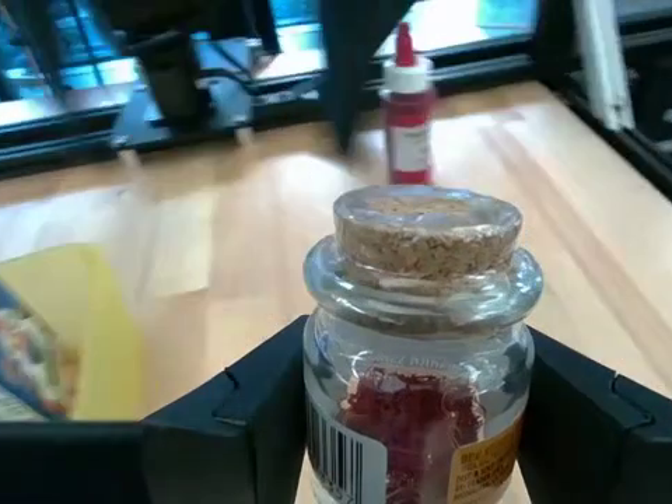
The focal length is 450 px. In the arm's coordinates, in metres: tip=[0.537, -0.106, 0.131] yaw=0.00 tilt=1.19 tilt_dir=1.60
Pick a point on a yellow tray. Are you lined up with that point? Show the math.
Yellow tray: pixel (63, 280)
Going straight down, the gripper lands at: (402, 335)
Offset right in the picture ≈ -0.181 m
Offset up in the picture ≈ 0.107 m
Picture right, in the arm's axes = (cos(yaw), sin(yaw)) = (cos(0.00), sin(0.00)) = (1.000, 0.000)
Picture up, in the arm's axes = (-sin(yaw), cos(yaw)) = (0.000, 1.000)
Move = offset right * picture right + offset up * picture up = -0.181 * (1.000, 0.000) + 0.107 * (0.000, 1.000) = (-0.181, 0.107) m
Goal = tip + move = (0.537, -0.106) + (-0.181, 0.107) = (0.356, 0.001) m
Distance to move = sqrt((-0.181)^2 + 0.107^2) = 0.210 m
Lined up (within 0.02 m)? 0.210 >= 0.02, so no
